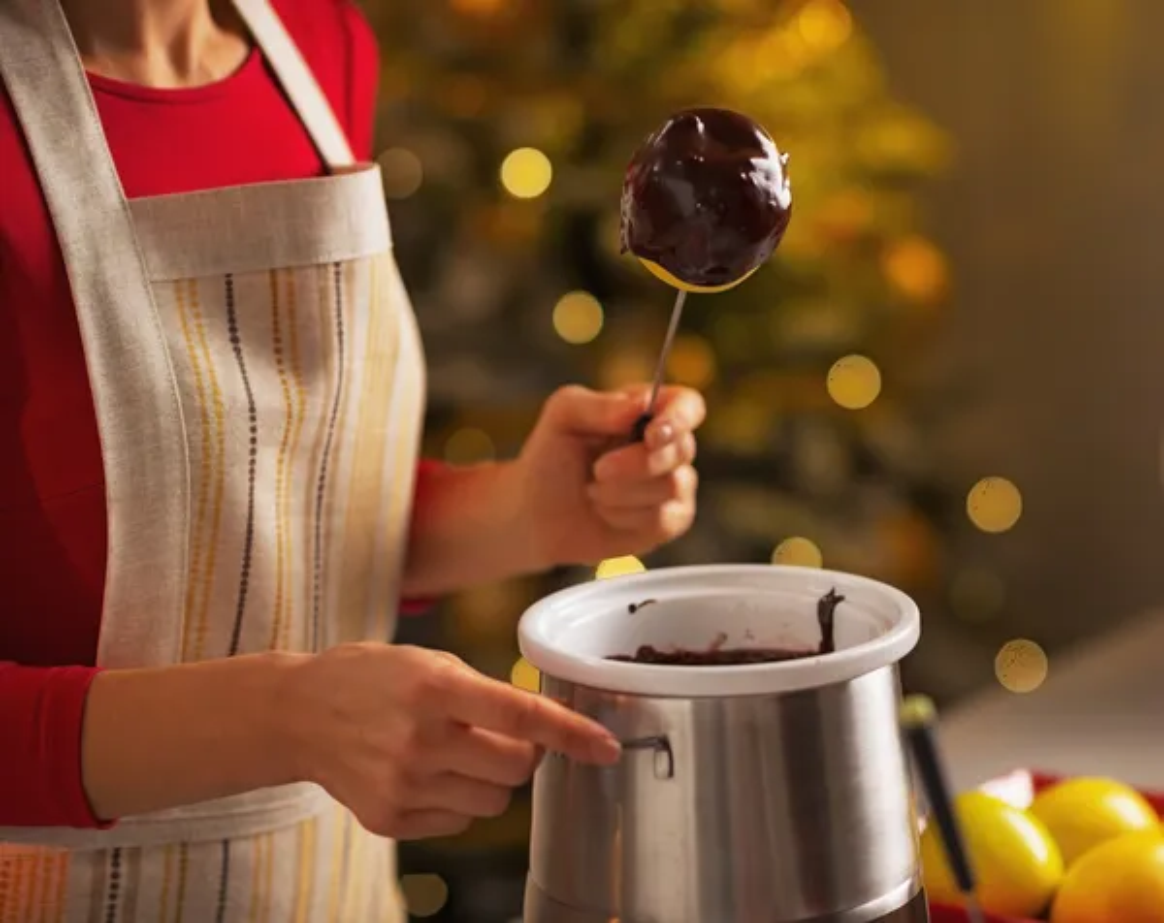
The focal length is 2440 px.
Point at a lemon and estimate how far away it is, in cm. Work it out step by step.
Location: (1091, 813)
Opposite edges: (1036, 817), (1153, 811)
Apparent span = sqrt((1153 - 1036)^2 + (817 - 811)^2) = 117 px
True span ≈ 5.9 cm
Depth = focal length * true span / apparent span = 2440 * 5.9 / 117 = 123.0 cm
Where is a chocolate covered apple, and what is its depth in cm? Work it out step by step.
Location: (705, 200)
Opposite edges: (674, 286), (738, 113)
Apparent span = sqrt((738 - 674)^2 + (286 - 113)^2) = 184 px
True span ≈ 8.5 cm
Depth = focal length * true span / apparent span = 2440 * 8.5 / 184 = 112.7 cm
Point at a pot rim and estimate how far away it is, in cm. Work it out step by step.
Location: (716, 677)
Opposite edges: (518, 638), (918, 627)
Apparent span = sqrt((918 - 518)^2 + (638 - 627)^2) = 400 px
True span ≈ 16.9 cm
Depth = focal length * true span / apparent span = 2440 * 16.9 / 400 = 103.1 cm
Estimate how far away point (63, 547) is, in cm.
123.8
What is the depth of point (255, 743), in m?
1.11
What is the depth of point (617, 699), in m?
1.00
